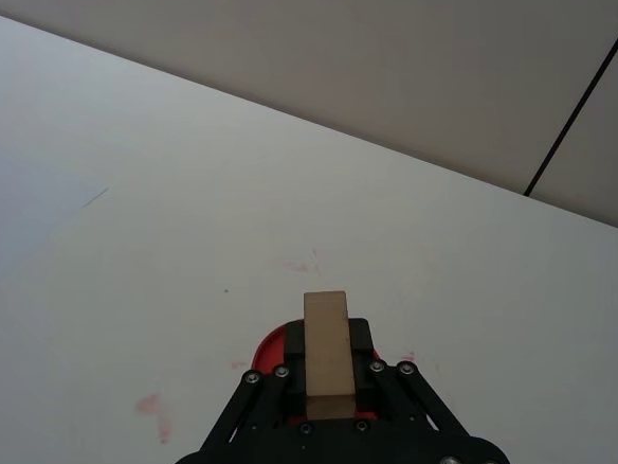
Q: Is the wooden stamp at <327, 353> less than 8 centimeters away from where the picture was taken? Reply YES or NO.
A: NO
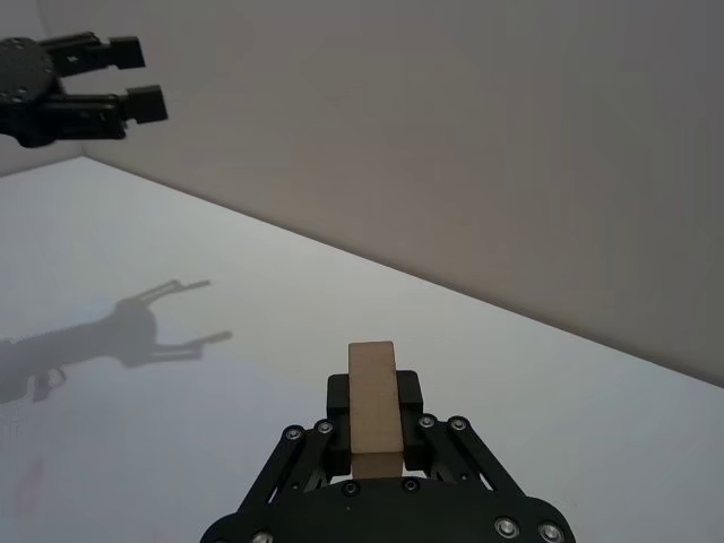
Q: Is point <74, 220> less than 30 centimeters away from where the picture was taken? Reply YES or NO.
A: NO
